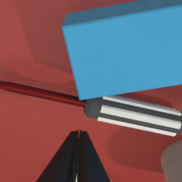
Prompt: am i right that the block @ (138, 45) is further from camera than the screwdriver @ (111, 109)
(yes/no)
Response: No

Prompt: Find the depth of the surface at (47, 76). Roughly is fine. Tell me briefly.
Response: About 7 inches.

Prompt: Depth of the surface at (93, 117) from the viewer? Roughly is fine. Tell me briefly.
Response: Roughly 7 inches from the viewpoint.

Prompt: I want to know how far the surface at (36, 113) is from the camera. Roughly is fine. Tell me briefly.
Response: 8 inches or so.

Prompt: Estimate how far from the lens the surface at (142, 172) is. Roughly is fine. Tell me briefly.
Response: About 9 inches from the camera.

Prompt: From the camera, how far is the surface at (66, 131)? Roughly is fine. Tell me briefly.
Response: 8 inches, roughly.

